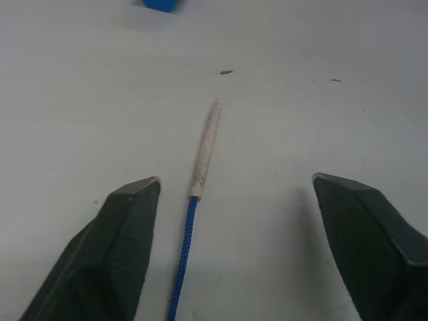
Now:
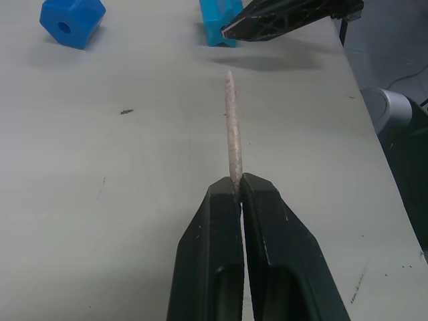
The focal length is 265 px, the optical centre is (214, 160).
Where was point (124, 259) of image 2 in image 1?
[237, 215]
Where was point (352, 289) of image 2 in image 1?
out of view
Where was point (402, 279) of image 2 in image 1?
out of view
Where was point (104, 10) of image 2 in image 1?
out of view
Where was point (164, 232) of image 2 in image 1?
[279, 188]
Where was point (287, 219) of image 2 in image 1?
on the gripper
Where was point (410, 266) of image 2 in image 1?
out of view
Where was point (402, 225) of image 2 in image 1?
out of view
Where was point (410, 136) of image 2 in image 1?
out of view
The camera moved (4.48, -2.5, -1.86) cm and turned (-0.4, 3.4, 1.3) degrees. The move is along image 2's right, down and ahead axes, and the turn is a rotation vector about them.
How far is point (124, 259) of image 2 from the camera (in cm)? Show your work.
Same point in image 1: (237, 215)
Lens distortion: small
Without the rotation = (237, 215) rotated by (0.4, -3.4, -1.3) degrees = (222, 213)
Parallax in x = 222 − 124 = 98 px
Pixels from centre = 222 − 214 = 8 px
Depth = (focal length × move right − pixels from centre × move ahead) / parallax = (265 × 4.48 − 8 × (-1.86)) / 98 = (1187.2 − (-14.88)) / 98 = 1202.08 / 98 = 12.3 cm
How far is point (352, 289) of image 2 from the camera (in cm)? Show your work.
Same point in image 1: out of view, so can't triangulate
Estimated depth ≈ 12.8 cm
